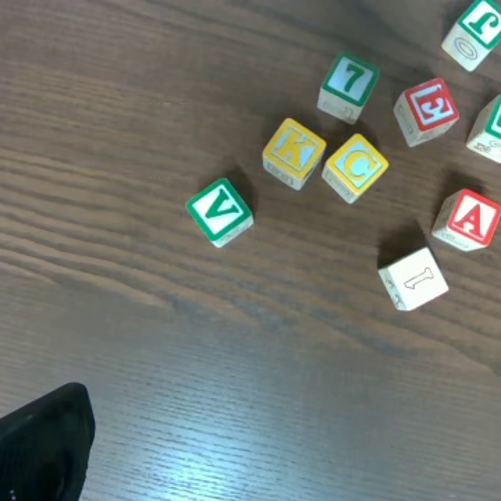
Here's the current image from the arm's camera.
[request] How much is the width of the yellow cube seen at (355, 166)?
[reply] 3.7 cm
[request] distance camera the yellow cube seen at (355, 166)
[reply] 28.3 cm
